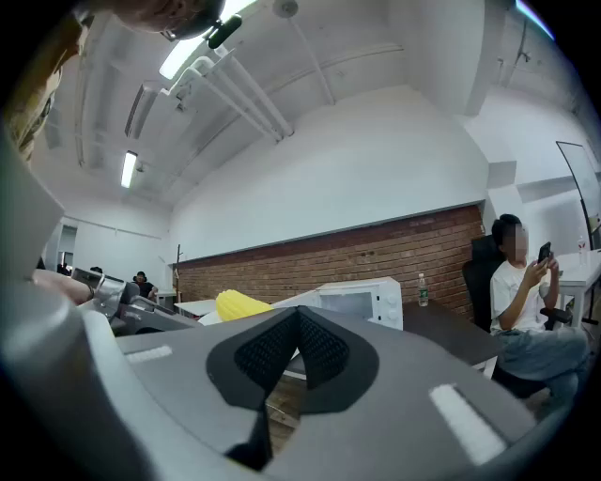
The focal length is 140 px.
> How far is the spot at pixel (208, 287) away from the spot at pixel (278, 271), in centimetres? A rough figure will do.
149cm.
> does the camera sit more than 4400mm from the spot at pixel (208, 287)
No.
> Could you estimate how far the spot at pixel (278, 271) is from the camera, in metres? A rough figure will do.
1.48m.
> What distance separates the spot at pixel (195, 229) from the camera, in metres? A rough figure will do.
2.25m.
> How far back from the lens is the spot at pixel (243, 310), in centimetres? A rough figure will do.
18cm.
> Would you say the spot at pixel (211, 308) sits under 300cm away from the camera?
Yes.
